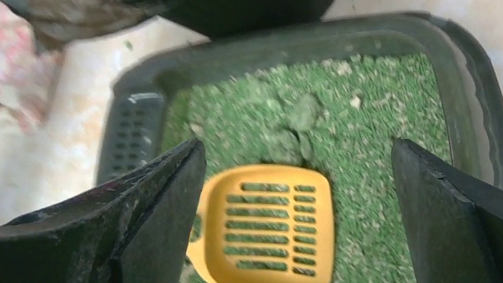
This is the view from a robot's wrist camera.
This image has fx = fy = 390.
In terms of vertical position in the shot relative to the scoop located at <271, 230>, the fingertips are further up.
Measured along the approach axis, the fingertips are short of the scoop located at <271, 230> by 4.2 cm.
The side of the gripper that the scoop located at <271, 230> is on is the left.
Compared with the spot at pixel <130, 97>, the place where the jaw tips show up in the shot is lower.
